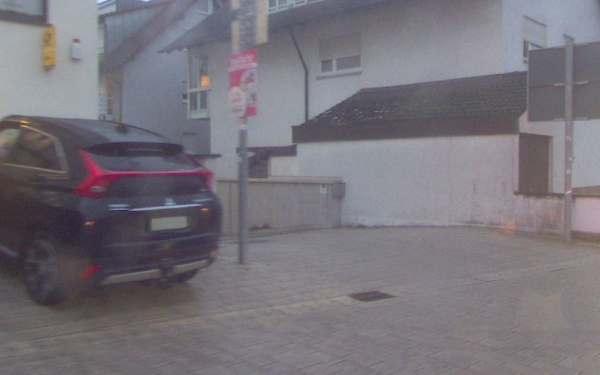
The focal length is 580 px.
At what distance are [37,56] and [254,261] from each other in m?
5.89

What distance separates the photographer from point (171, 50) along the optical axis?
101 feet

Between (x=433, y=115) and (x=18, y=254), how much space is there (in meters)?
11.1

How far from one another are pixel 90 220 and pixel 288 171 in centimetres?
1284

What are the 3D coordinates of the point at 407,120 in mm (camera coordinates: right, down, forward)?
(2702, -1652, 15058)

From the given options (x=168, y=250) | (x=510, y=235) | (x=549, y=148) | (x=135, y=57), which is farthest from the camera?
(x=135, y=57)

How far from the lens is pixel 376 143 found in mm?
15675

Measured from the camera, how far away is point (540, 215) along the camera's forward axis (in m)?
13.2

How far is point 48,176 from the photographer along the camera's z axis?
5.24 meters

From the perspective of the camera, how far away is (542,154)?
15.2 meters

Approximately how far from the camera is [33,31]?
1037cm

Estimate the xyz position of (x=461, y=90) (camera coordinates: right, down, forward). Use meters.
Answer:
(4.35, -2.54, 16.12)

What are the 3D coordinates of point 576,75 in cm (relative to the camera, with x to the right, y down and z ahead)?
(561, -220, 1228)

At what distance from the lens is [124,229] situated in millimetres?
5109

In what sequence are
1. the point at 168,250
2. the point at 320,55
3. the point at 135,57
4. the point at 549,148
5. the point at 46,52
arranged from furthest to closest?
the point at 135,57, the point at 320,55, the point at 549,148, the point at 46,52, the point at 168,250

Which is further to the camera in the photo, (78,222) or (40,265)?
(40,265)

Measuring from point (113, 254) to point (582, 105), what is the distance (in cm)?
1050

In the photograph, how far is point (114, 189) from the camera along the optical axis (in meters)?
5.07

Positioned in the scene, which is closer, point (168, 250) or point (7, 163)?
point (168, 250)

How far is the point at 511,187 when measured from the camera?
13.6 metres

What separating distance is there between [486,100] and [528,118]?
47.6 inches

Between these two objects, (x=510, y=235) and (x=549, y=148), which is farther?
(x=549, y=148)

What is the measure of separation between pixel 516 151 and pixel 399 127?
2913 mm
